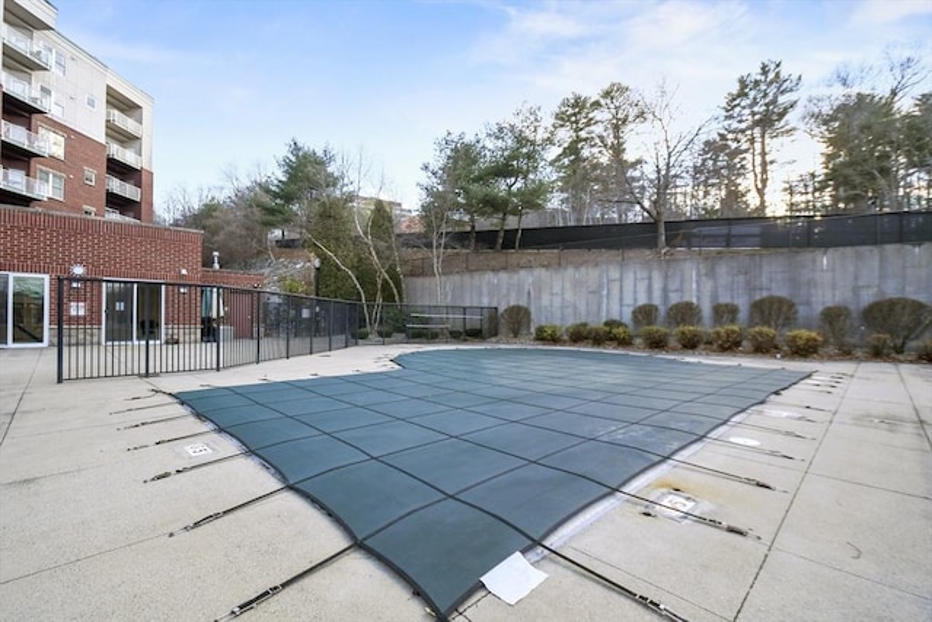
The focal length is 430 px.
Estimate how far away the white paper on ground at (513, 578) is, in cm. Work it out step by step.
Endpoints: (493, 595), (531, 564)
Real size ≈ 20.3 cm
Size in pixels = √((531 − 493)² + (595 − 564)²) = 49 px
Depth = focal length × real size ÷ size in pixels = 430 × 20.3 ÷ 49 = 178.1 cm
